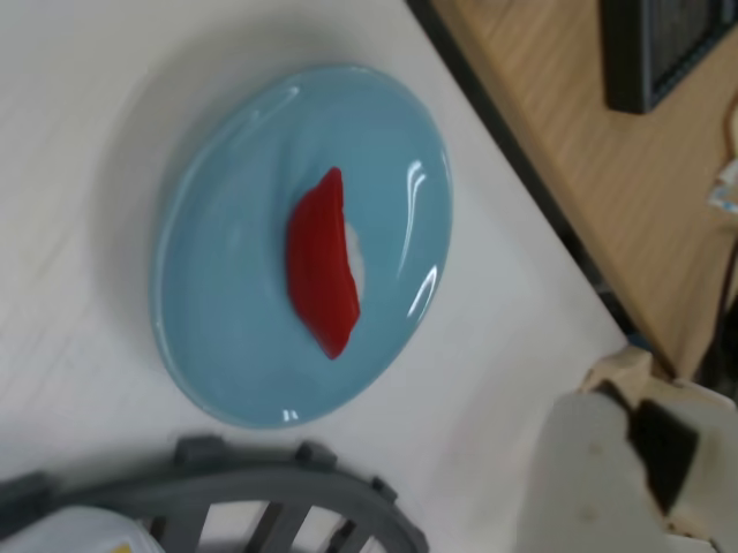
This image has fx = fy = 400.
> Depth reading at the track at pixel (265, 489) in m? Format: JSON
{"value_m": 0.126}
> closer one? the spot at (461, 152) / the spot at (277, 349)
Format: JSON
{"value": "spot at (277, 349)"}
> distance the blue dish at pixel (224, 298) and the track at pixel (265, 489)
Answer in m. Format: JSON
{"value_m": 0.065}
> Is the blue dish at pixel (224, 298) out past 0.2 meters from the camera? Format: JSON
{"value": false}
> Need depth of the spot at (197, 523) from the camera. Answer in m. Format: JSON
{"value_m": 0.118}
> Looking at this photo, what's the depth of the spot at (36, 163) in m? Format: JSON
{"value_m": 0.083}
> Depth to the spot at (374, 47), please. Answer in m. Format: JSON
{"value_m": 0.111}
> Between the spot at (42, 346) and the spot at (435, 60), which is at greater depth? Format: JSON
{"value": "spot at (435, 60)"}
